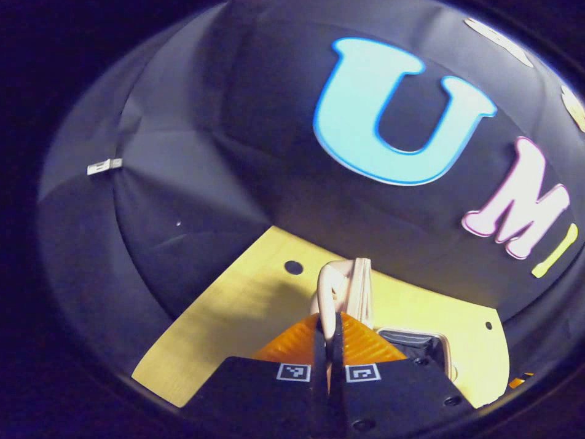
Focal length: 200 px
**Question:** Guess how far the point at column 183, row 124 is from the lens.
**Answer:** It's about 32.5 cm away.

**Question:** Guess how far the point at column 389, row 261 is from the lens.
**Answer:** It's about 39.1 cm away.

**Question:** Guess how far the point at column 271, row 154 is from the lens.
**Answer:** It's about 33.1 cm away.

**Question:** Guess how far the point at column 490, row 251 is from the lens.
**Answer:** It's about 24.1 cm away.

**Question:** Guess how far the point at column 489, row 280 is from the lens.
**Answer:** It's about 28.5 cm away.

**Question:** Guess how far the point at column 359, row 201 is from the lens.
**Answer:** It's about 32.0 cm away.

